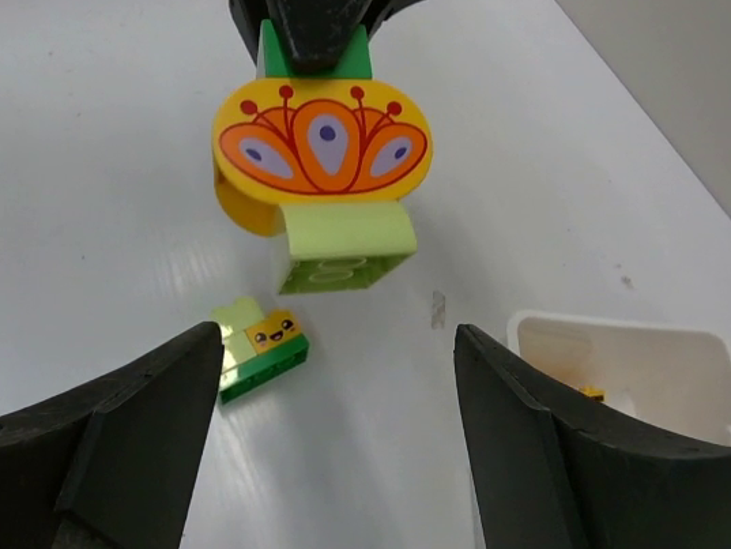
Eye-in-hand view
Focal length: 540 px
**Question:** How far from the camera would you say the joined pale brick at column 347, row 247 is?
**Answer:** 13 cm

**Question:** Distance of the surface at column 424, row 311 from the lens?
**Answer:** 40 cm

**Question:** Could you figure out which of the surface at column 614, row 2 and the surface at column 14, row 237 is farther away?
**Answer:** The surface at column 614, row 2

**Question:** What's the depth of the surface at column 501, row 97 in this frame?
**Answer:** 53 cm

